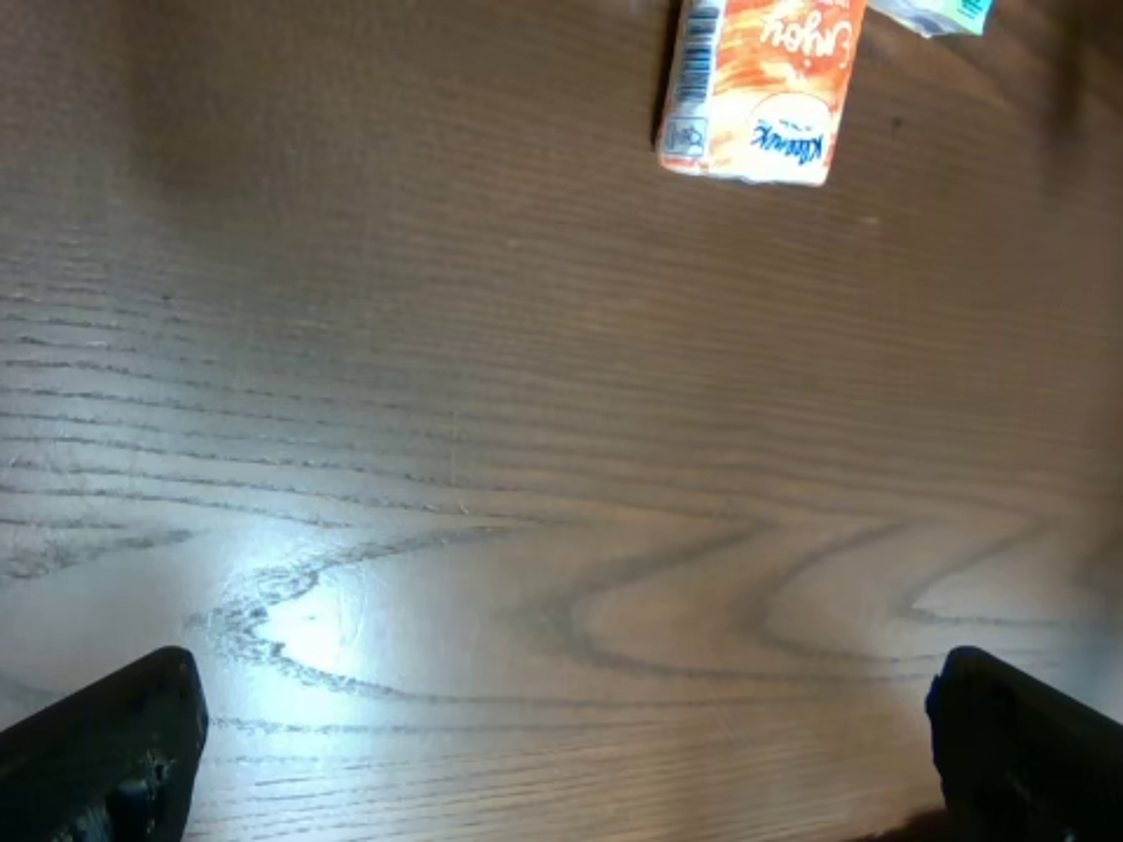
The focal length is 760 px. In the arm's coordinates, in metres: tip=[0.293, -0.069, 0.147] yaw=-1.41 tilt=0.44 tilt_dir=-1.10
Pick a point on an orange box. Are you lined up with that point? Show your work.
Orange box: pixel (766, 50)
Where the gripper would land: (343, 376)
Error right in the picture ~ 0.123 m
Error up in the picture ~ 0.095 m
Picture right, in the arm's axes = (cos(yaw), sin(yaw)) = (cos(-1.41), sin(-1.41)) = (0.160, -0.987)
Picture up, in the arm's axes = (-sin(yaw), cos(yaw)) = (0.987, 0.160)
Move = error right * picture right + error up * picture up = 0.123 * (0.160, -0.987) + 0.095 * (0.987, 0.160) = (0.113, -0.106) m
Target = tip + move = (0.293, -0.069) + (0.113, -0.106) = (0.406, -0.175) m
Length of the move = sqrt(0.113**2 + (-0.106)**2) = 0.155 m
Lined up (within 0.02 m)? 0.155 >= 0.02, so no
